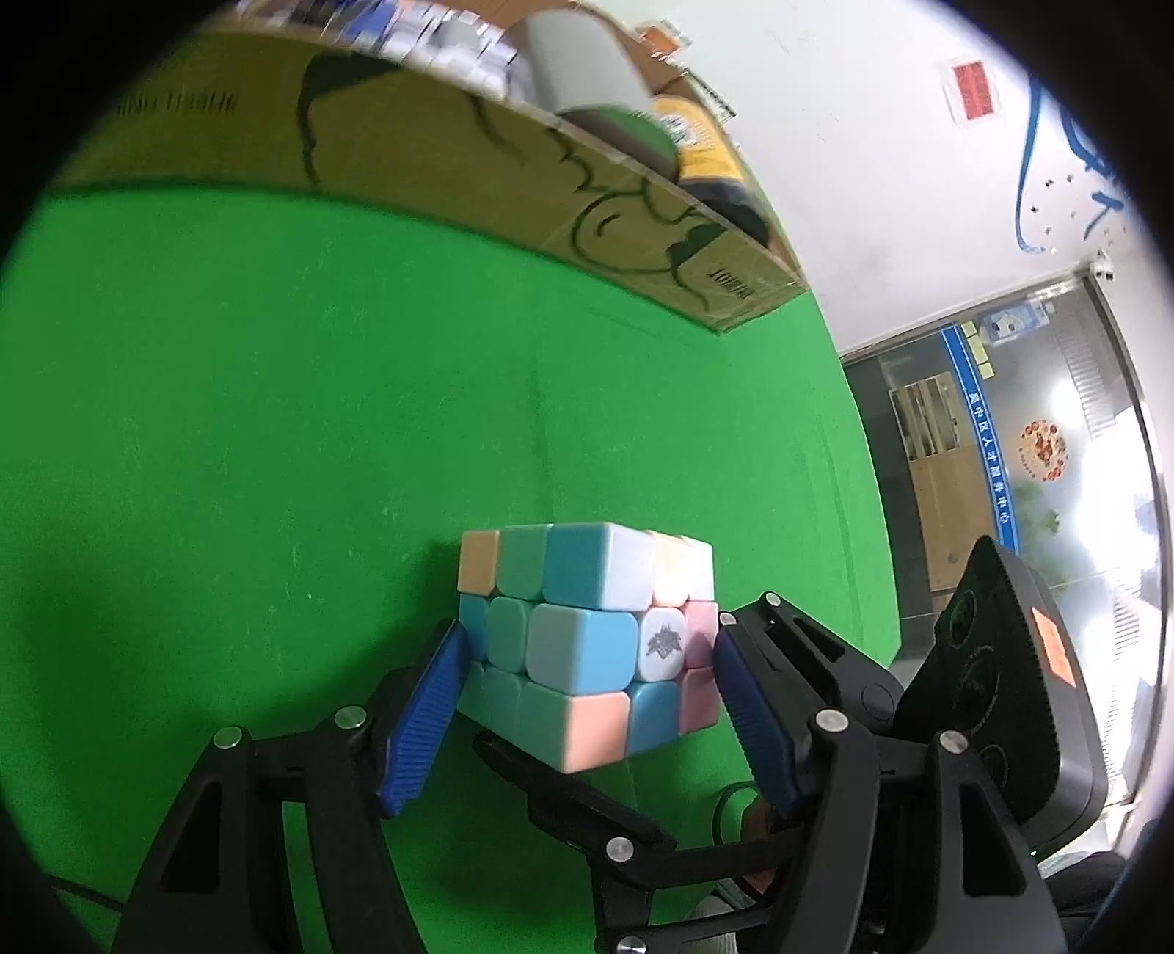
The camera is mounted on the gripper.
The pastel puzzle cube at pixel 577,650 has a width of 2.3 centimeters.
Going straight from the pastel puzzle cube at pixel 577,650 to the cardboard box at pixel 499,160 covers 17.4 centimeters.
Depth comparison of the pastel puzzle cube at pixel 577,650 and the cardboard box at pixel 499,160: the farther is the cardboard box.
